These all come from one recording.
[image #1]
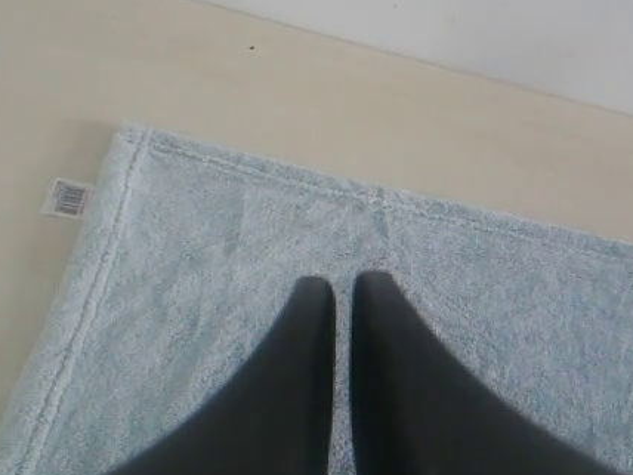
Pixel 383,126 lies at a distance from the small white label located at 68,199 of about 0.24 m.
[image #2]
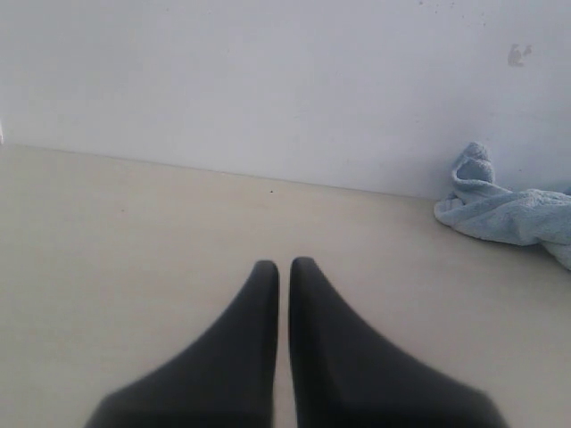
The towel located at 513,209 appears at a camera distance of 0.53 m.
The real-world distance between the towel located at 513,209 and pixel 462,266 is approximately 0.09 m.
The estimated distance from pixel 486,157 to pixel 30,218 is 0.60 m.
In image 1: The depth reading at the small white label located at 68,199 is 0.45 m.
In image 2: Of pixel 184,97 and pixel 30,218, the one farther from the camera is pixel 184,97.
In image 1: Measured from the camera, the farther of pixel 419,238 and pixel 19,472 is pixel 419,238.
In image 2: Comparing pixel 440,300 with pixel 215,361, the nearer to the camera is pixel 215,361.
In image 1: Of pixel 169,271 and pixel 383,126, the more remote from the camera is pixel 383,126.
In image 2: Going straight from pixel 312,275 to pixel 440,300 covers 0.39 m.
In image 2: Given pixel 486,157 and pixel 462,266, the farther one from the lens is pixel 486,157.
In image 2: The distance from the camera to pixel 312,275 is 0.10 m.
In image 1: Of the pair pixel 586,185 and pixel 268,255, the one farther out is pixel 586,185.
